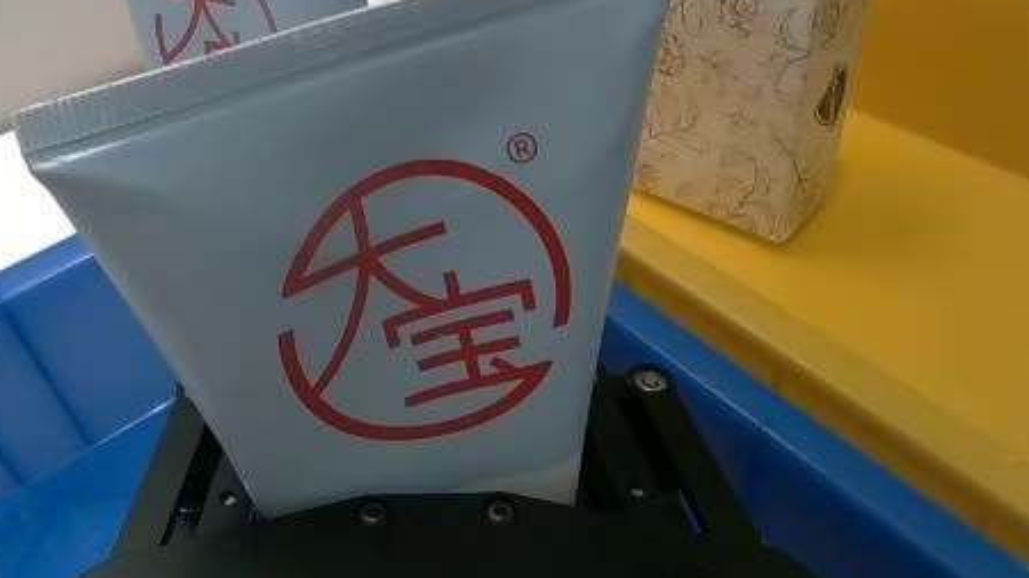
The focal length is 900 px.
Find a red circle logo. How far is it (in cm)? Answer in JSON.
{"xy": [424, 298], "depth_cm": 10.4}
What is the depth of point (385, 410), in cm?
11.2
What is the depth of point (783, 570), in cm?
10.7
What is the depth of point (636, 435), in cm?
14.1
